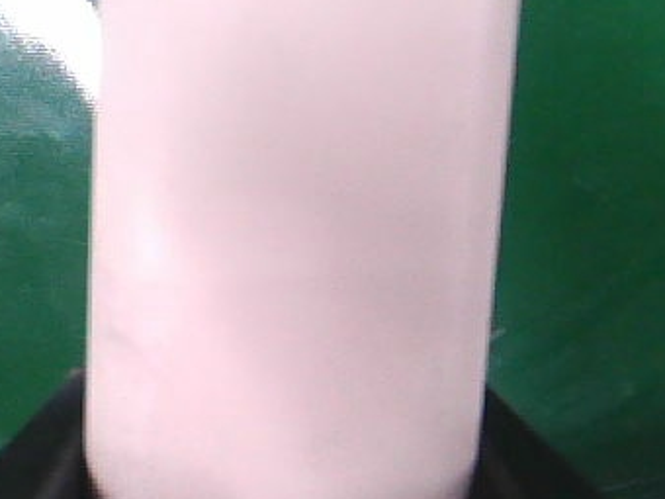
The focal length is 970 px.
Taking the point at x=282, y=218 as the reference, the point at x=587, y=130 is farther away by twenty centimetres.
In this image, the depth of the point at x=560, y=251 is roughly twenty-nine centimetres.
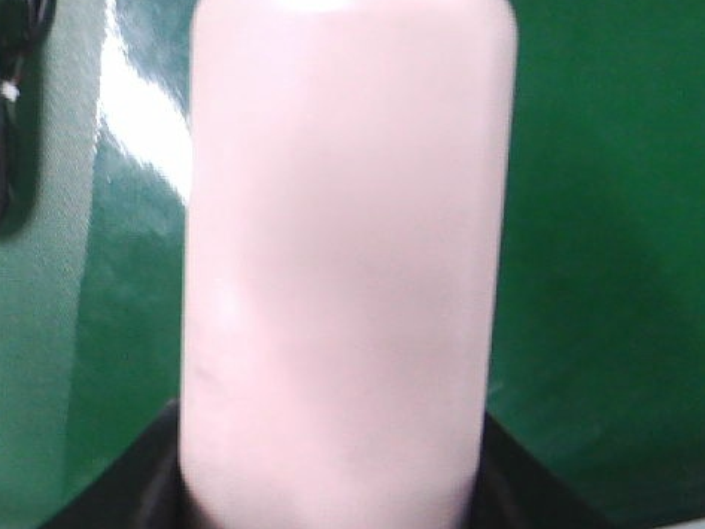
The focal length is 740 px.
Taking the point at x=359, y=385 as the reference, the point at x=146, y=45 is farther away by nineteen centimetres.
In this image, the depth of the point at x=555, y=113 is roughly twenty-eight centimetres.
